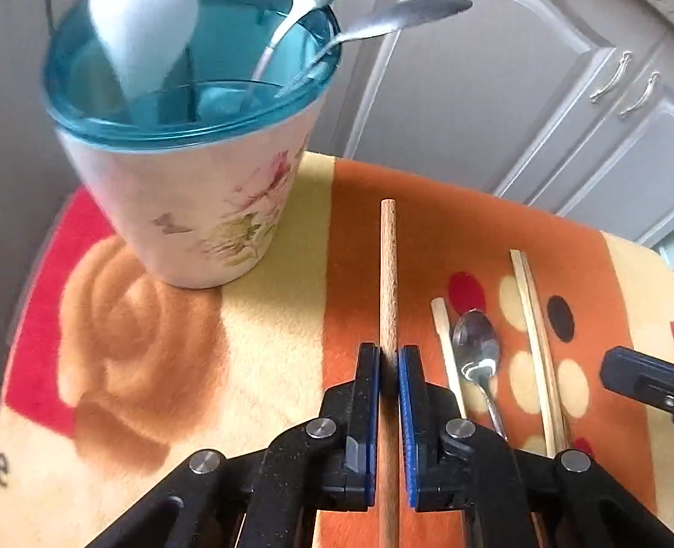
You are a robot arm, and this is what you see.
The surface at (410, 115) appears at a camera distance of 514 mm.
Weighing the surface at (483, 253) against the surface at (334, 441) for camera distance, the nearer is the surface at (334, 441).
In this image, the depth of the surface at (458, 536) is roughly 151 mm.
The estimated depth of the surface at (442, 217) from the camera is 256 mm.
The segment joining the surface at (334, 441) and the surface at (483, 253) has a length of 205 mm.
